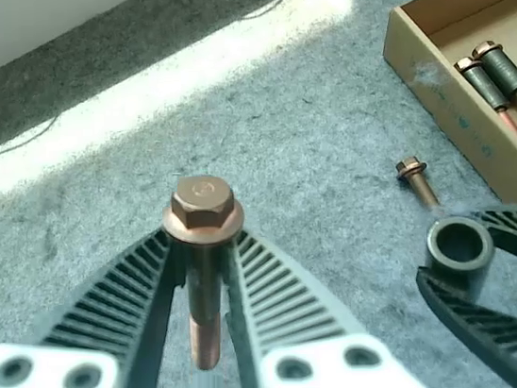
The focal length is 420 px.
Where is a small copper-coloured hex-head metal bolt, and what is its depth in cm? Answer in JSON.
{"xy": [410, 168], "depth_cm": 28.1}
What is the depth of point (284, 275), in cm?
9.2
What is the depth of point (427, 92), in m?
0.301
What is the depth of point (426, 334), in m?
0.250
